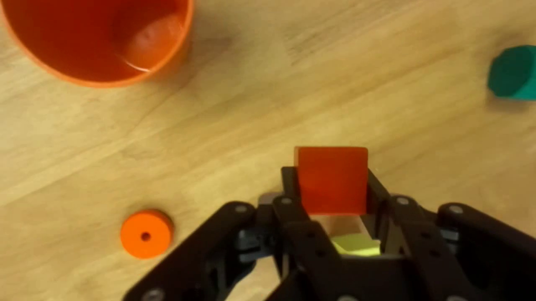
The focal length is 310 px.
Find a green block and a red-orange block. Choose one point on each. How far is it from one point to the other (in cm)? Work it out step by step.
Green block: at (512, 71), depth: about 22.6 cm
Red-orange block: at (332, 166), depth: about 15.0 cm
Gap in the image plane: about 16.2 cm
Depth gap = 22.6 - 15.0 = 7.6 cm
Distance = sqrt(gap in the image plane^2 + depth gap^2) = sqrt(16.2^2 + 7.6^2) = 17.9 cm
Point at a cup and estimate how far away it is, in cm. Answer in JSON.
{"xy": [106, 43], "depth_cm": 19.9}
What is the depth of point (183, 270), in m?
0.087
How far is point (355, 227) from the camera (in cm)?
25.4
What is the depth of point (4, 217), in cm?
21.6
